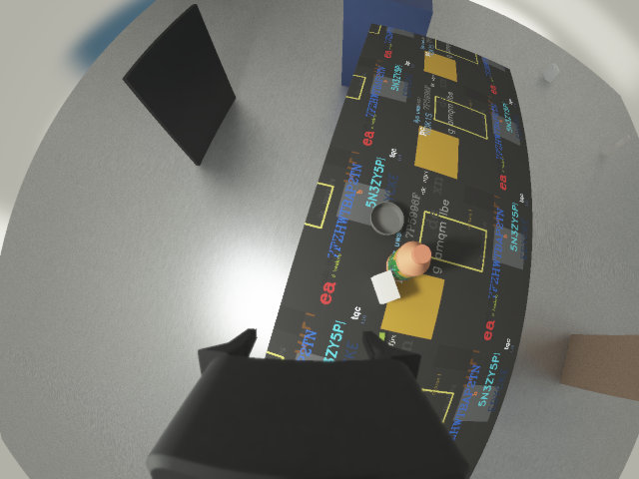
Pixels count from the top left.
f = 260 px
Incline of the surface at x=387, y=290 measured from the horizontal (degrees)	0°
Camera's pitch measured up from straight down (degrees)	14°
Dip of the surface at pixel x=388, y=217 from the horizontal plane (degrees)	0°
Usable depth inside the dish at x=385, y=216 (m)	0.018 m
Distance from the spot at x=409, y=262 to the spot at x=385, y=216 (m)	0.162 m
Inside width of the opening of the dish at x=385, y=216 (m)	0.069 m
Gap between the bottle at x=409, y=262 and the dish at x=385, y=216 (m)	0.035 m
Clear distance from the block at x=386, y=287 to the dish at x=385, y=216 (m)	0.074 m
